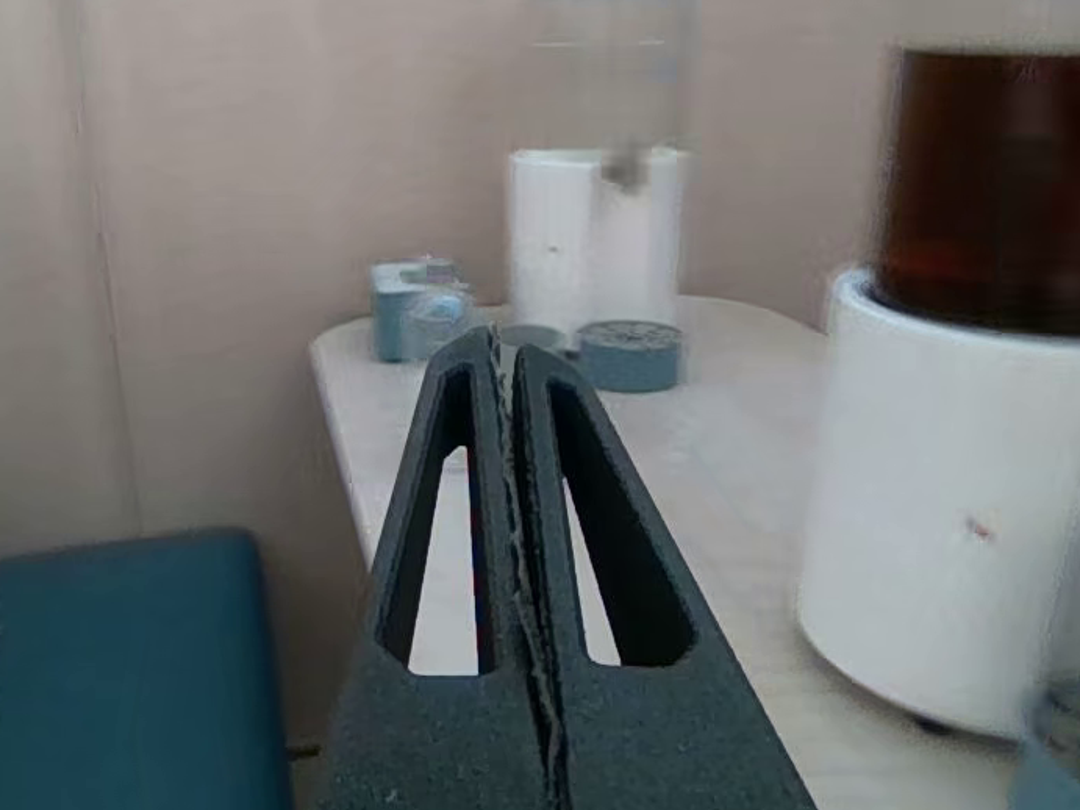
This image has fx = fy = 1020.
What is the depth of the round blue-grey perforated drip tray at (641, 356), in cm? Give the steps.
Actual size ≈ 11.1 cm
Opposite edges: (579, 356), (680, 356)
Size in pixels = 680 - 579 = 101 px
Distance from the camera = focal length * actual size / size in pixels = 1020 * 11.1 / 101 = 112.1 cm
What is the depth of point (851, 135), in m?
1.535
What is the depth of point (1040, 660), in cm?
53.5
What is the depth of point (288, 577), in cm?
159.9
